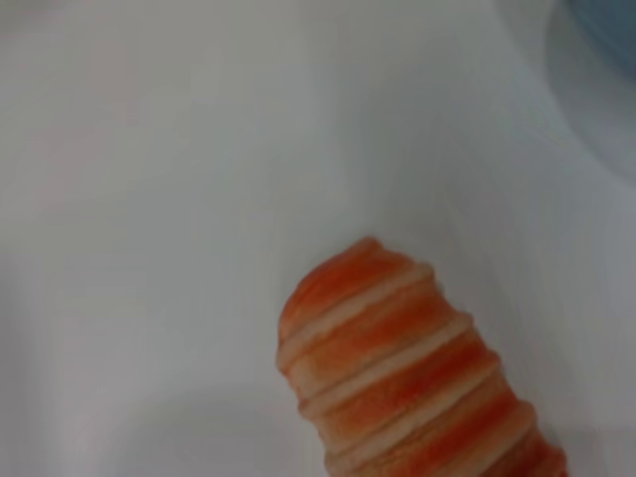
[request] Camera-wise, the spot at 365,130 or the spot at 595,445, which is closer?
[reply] the spot at 595,445
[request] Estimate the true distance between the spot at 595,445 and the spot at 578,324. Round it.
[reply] 4 cm
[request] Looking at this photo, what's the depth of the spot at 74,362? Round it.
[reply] 21 cm
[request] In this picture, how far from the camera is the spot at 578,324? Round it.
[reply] 22 cm
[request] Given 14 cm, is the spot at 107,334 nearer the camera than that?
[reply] no
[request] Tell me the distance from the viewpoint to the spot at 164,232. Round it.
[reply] 22 cm
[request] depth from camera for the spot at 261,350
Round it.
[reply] 21 cm
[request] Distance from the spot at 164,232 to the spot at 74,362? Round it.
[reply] 5 cm
